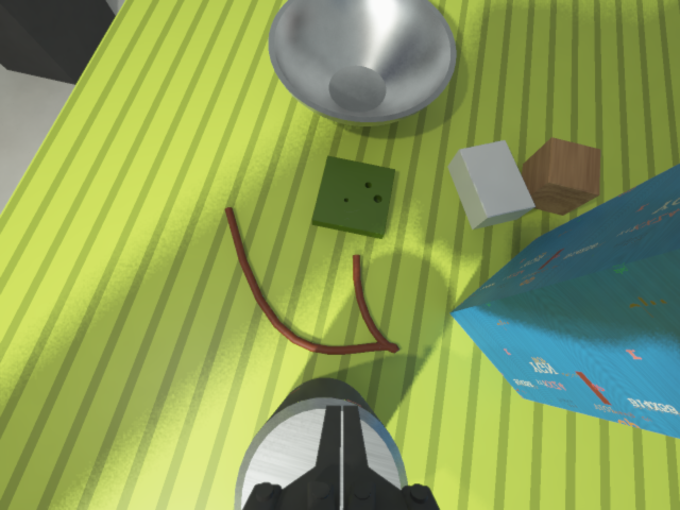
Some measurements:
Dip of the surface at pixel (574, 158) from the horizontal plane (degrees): 0°
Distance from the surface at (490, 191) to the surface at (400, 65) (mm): 160 mm
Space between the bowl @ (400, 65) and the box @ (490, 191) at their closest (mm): 47 mm
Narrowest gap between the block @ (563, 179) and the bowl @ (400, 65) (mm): 99 mm
